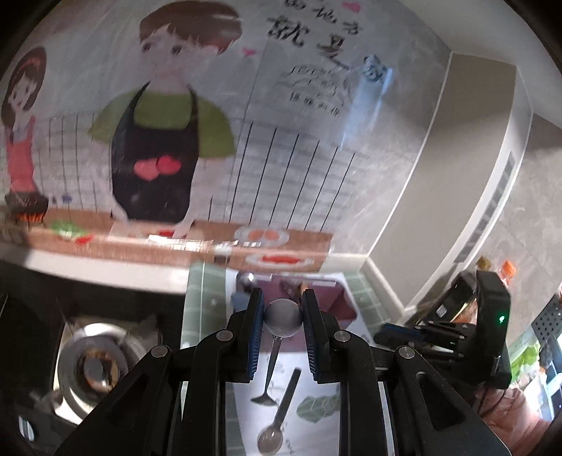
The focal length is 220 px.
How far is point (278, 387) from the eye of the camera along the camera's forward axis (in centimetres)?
28.4

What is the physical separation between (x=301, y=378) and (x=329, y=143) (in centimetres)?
41.6

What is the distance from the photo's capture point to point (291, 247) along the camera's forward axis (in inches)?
19.22

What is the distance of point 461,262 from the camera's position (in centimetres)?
39.6

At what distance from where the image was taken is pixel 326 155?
37.4 cm

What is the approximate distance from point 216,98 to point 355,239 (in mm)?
446

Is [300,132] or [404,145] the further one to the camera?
[404,145]

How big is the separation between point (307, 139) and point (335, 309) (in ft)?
1.014

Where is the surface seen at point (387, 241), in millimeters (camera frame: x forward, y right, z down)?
(517, 276, 10)

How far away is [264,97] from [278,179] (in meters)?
0.150

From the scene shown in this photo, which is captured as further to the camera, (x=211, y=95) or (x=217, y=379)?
(x=211, y=95)

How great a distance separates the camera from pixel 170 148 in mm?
296

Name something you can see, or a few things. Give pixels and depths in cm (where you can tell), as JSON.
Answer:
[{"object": "cartoon-printed backsplash", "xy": [168, 122], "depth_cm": 27.0}, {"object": "steel burner", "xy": [95, 364]}, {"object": "white printed mat", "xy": [330, 431]}, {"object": "steel ladle", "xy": [282, 317], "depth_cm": 10.8}, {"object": "purple organizer tray", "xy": [333, 299], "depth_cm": 38.0}]

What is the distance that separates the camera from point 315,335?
0.079 metres

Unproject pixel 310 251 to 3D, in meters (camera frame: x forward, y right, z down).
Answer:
(0.505, 0.067, 0.034)

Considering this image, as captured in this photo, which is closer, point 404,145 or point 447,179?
point 447,179

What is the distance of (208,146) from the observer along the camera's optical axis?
314 millimetres

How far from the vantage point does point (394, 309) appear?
1.476ft
